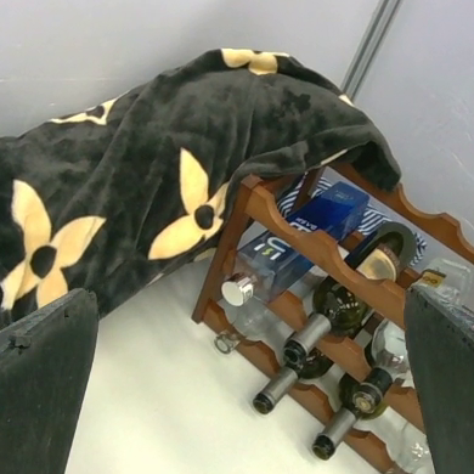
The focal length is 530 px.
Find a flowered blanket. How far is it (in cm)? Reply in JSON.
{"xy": [85, 203], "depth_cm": 57.2}
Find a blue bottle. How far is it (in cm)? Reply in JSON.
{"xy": [271, 266], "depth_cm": 64.1}
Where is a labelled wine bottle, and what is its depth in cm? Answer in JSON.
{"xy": [382, 254], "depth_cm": 72.6}
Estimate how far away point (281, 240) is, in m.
0.67
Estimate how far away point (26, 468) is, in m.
0.10
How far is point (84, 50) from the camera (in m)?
0.72
